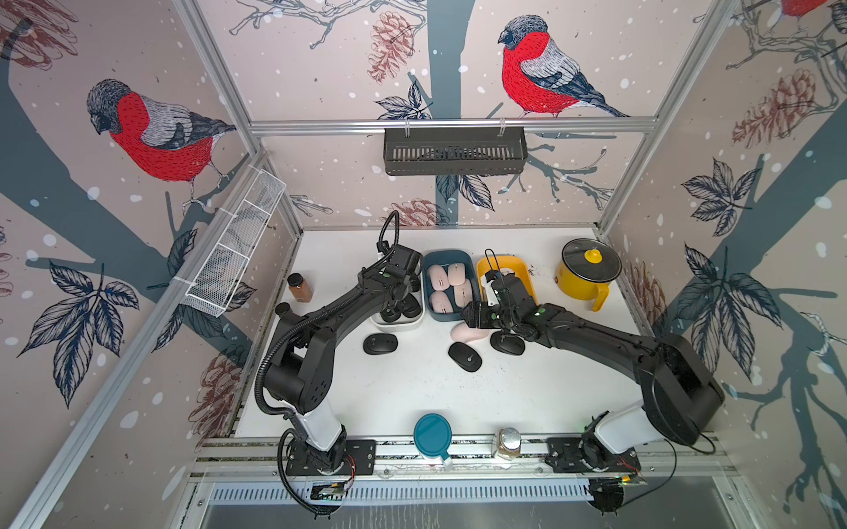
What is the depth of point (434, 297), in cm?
100.7
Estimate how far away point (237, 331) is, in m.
0.92
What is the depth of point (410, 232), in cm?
125.4
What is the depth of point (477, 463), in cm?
74.2
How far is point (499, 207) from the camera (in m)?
1.22
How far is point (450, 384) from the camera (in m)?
0.86
